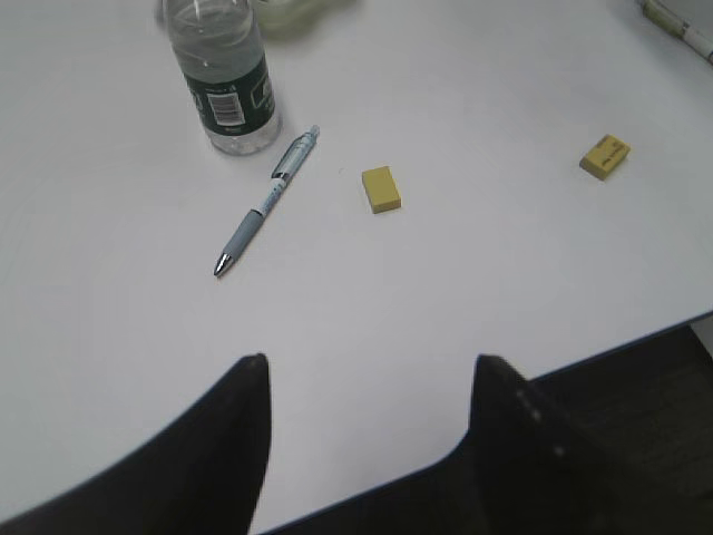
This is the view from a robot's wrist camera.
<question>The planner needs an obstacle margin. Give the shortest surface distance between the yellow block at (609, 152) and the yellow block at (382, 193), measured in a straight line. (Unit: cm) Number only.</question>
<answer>14.1</answer>
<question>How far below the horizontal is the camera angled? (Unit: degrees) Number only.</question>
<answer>62</answer>
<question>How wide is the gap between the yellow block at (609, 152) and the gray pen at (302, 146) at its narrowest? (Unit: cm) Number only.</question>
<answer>20.1</answer>
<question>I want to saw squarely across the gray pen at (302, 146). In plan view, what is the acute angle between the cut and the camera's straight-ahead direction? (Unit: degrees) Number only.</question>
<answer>67</answer>
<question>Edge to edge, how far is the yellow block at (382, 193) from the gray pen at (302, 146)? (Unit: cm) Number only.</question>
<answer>5.1</answer>
